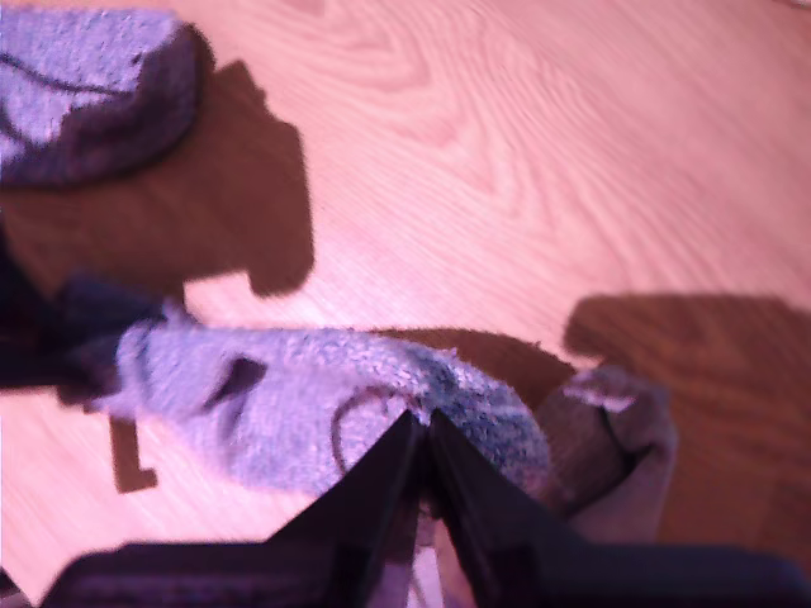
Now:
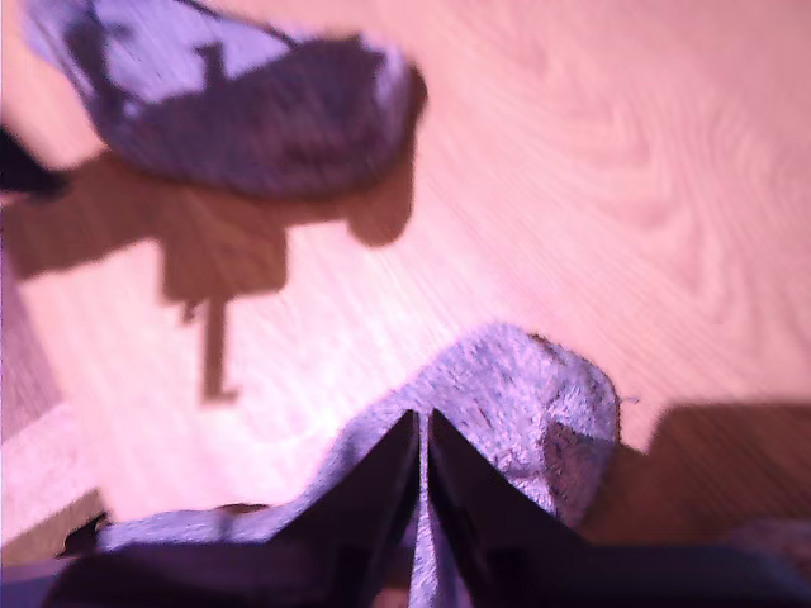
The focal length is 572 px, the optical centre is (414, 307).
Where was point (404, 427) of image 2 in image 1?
on the gripper
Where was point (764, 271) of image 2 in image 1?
[547, 160]
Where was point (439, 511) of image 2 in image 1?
on the gripper
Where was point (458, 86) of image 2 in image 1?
[239, 35]
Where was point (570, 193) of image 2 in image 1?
[368, 121]
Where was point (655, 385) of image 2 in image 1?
[472, 282]
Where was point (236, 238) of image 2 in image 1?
[47, 233]
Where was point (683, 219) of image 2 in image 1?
[471, 127]
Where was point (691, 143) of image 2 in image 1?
[464, 54]
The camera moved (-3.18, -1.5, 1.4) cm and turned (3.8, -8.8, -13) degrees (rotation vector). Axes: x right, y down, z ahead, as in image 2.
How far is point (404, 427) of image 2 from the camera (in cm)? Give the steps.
Same point in image 1: it moves with the camera, so can't triangulate
Depth ~ 11.9 cm
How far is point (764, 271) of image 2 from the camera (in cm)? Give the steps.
Same point in image 1: (547, 160)
Lens distortion: small
With the camera's turn undone = (547, 160) rotated by (-3.8, 8.8, 13) degrees = (668, 238)
Shift in x = 668 - 764 = -96 px
Pixels from centre = 668 - 414 = 254 px
Depth = (focal length * move right - pixels from centre * move ahead) / shift = (572 * (-3.18) - 254 * 1.4) / (-96) = (-1818.96 - 355.6) / (-96) = -2174.56 / (-96) = 22.7 cm
